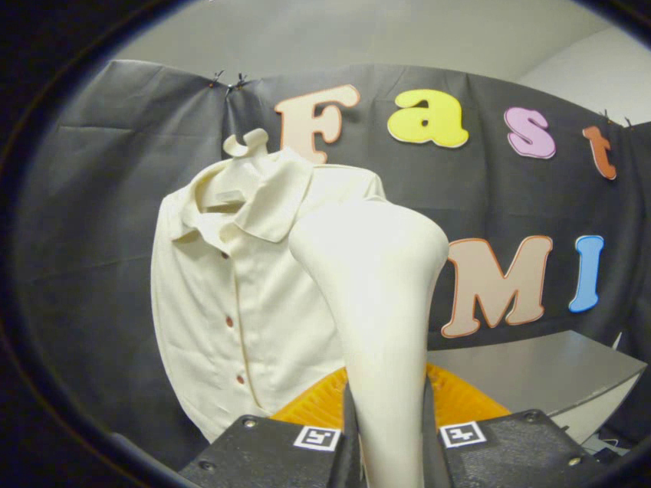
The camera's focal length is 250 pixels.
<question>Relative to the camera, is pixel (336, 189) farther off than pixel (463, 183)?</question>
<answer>No.</answer>
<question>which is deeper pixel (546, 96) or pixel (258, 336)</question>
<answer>pixel (546, 96)</answer>
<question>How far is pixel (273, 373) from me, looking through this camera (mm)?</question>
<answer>283</answer>
